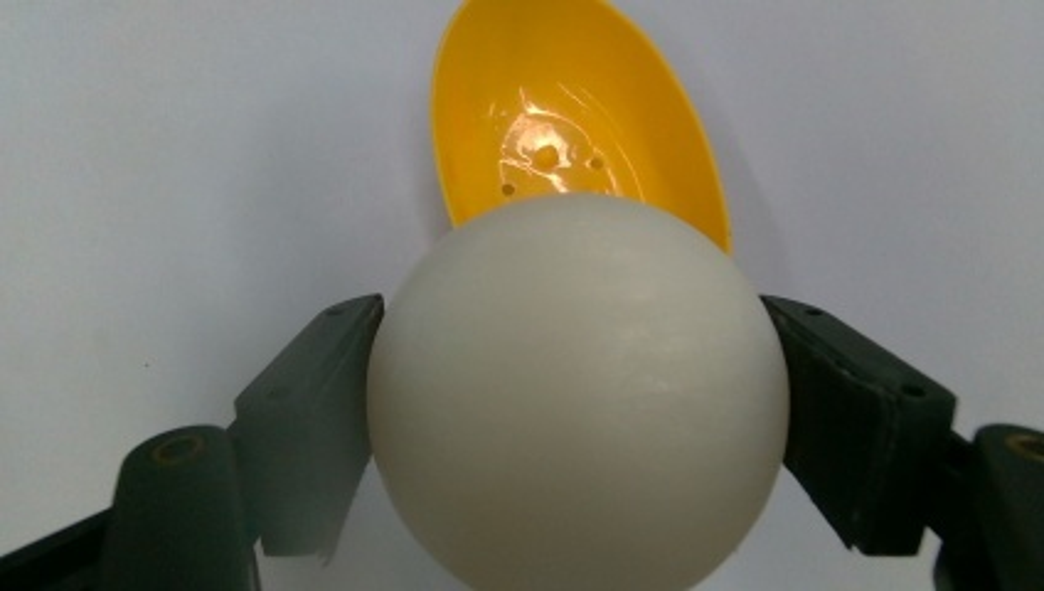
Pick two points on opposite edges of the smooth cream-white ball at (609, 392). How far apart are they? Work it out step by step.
Actual span ~ 6.3 cm
Opposite edges: (370, 392), (786, 392)
Apparent span = 786 - 370 = 416 px
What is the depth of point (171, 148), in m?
0.209
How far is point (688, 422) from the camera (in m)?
0.072
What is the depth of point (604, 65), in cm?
16.7
